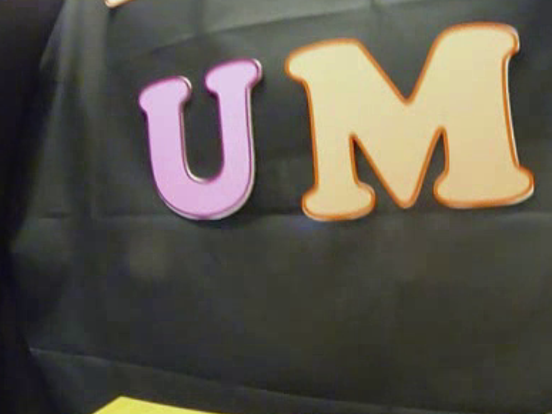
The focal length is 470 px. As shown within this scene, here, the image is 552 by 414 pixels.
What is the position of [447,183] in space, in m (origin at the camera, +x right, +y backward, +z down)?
(0.245, -0.648, -0.043)

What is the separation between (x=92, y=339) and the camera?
990mm

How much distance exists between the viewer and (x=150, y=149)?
2.952 feet

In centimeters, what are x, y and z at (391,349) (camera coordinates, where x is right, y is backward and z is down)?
(17.4, -68.3, 24.9)

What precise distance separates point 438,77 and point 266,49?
308mm

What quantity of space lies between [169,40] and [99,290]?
1.957 feet

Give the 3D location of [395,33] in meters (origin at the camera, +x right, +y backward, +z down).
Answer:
(0.170, -0.687, -0.317)

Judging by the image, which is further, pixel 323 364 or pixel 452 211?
pixel 323 364

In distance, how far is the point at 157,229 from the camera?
0.890 meters

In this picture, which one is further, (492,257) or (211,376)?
(211,376)

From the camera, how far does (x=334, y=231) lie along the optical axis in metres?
0.728

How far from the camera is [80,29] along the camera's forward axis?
1037 mm

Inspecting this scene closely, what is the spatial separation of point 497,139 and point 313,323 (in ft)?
1.429

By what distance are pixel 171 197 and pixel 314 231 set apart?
0.977ft

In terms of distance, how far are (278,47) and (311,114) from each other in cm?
15.9

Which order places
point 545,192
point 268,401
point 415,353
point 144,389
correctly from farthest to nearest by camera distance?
point 144,389, point 268,401, point 415,353, point 545,192

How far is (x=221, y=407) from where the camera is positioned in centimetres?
83.1

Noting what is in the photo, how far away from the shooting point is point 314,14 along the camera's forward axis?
75.2 centimetres

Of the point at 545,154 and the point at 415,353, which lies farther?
the point at 415,353

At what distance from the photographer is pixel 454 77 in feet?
2.106

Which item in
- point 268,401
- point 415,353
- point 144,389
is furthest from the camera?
point 144,389

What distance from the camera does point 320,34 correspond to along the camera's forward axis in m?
0.745

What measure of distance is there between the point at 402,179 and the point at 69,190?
75.6cm
